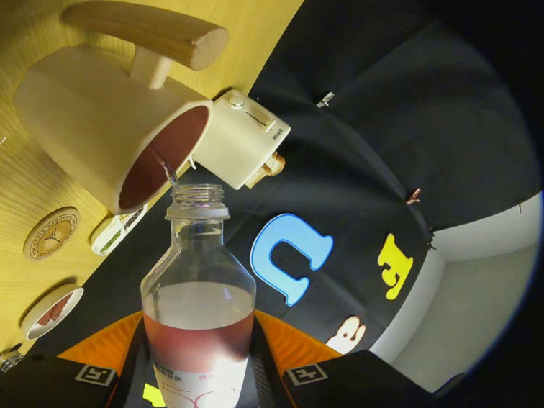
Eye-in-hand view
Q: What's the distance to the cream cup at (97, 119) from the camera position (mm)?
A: 72 mm
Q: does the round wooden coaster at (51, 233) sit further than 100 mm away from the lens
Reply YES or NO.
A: YES
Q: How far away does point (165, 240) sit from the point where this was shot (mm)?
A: 637 mm
